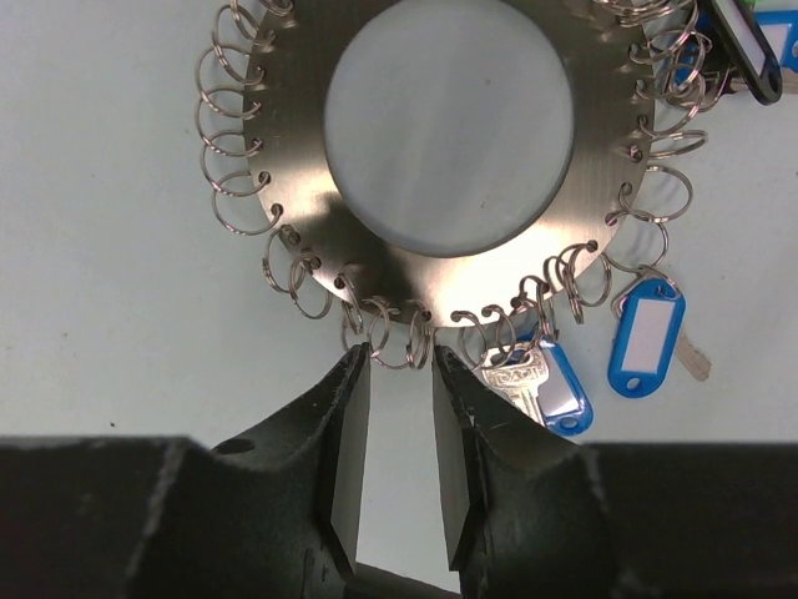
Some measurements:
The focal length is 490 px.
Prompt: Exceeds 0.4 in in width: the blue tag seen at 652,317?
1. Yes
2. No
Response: 1. Yes

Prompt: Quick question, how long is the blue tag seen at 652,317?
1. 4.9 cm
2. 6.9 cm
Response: 1. 4.9 cm

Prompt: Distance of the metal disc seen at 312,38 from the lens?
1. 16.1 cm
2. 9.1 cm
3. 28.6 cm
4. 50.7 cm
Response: 1. 16.1 cm

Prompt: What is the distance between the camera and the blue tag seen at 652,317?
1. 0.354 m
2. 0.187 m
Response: 2. 0.187 m

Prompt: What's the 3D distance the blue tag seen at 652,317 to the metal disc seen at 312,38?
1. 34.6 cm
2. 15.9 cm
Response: 2. 15.9 cm

